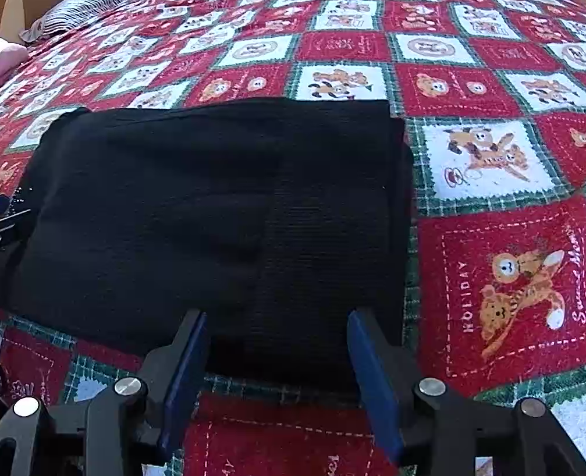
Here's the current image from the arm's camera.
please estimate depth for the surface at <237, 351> Measured from the camera, the surface at <237, 351> is 13.3 cm away.
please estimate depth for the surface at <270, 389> Measured from the camera, the surface at <270, 389> is 14.1 cm away.
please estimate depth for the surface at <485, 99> Measured from the camera, the surface at <485, 99> is 23.8 cm away.
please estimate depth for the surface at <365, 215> Measured from the camera, the surface at <365, 215> is 15.2 cm away.
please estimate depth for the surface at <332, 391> Measured from the camera, the surface at <332, 391> is 13.3 cm away.
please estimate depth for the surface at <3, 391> Measured from the camera, the surface at <3, 391> is 16.8 cm away.
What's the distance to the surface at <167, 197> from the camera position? Seen from the camera, the surface at <167, 197> lies at a depth of 17.7 cm.
